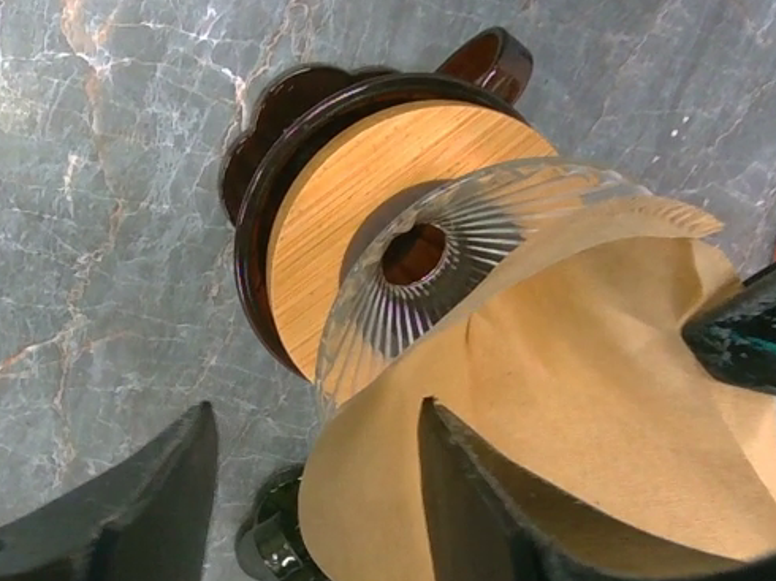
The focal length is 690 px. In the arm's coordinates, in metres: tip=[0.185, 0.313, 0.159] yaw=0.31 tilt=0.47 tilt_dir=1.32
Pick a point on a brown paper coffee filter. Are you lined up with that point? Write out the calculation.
Brown paper coffee filter: at (615, 461)
Where the gripper would land: (263, 299)
Gap right in the image ≈ 0.062 m
Gap up in the image ≈ -0.009 m
Image right, in the arm's axes = (cos(yaw), sin(yaw)) = (cos(0.31), sin(0.31)) = (0.952, 0.305)
Image up, in the arm's axes = (-sin(yaw), cos(yaw)) = (-0.305, 0.952)
Move = gap right × image right + gap up × image up = 0.062 × (0.952, 0.305) + (-0.009) × (-0.305, 0.952) = (0.062, 0.010) m
Target = tip + move = (0.185, 0.313) + (0.062, 0.010) = (0.247, 0.323) m
Length of the move = √(0.062² + 0.010²) = 0.063 m
Lined up (within 0.02 m)? 0.063 ≥ 0.02, so no
